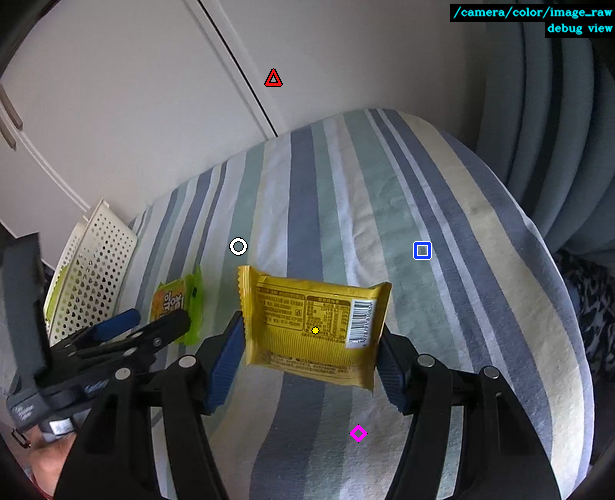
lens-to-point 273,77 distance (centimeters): 25.6
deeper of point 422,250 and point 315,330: point 422,250
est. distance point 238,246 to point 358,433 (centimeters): 19.8
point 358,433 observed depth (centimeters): 11.2
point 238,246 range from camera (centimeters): 23.5
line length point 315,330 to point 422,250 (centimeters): 10.9
